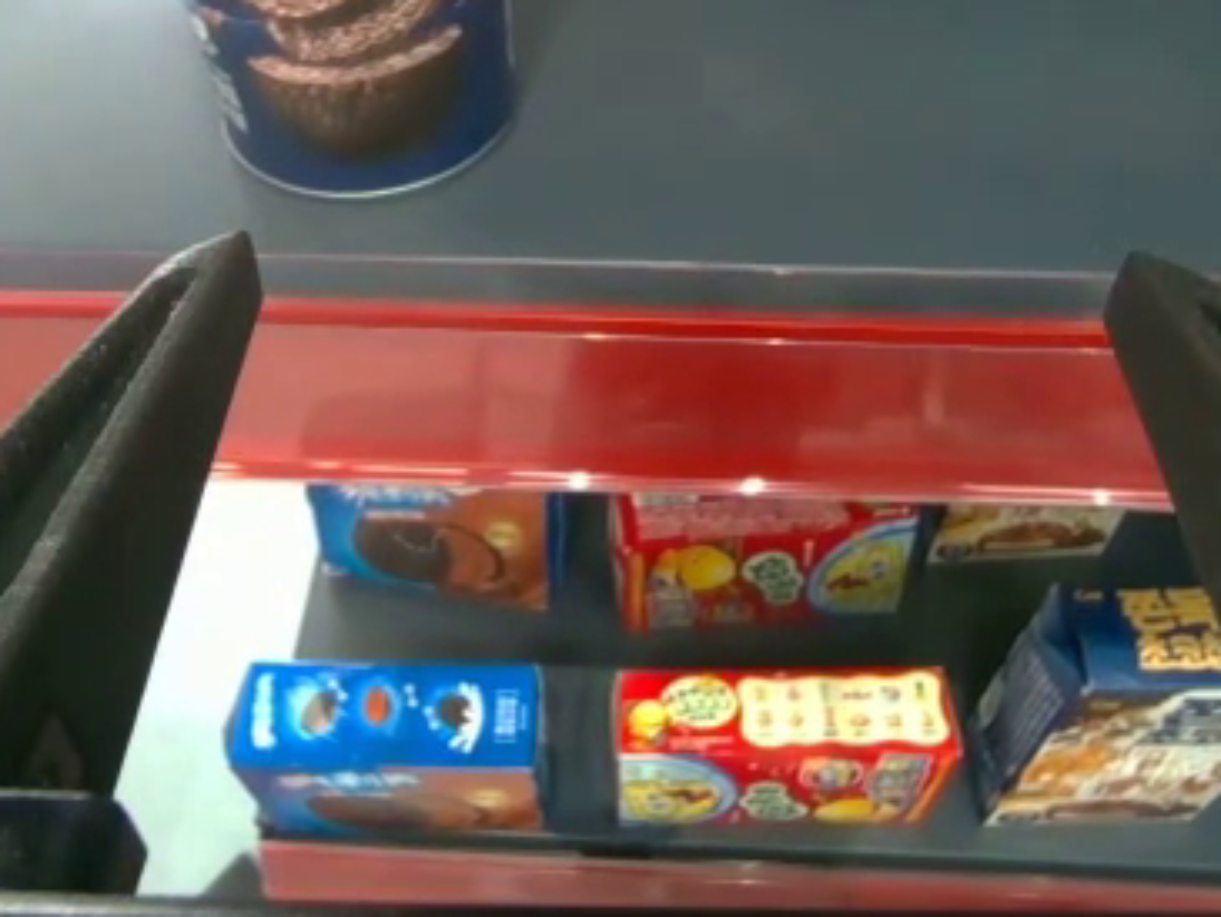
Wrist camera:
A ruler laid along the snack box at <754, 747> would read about 0.145 m.
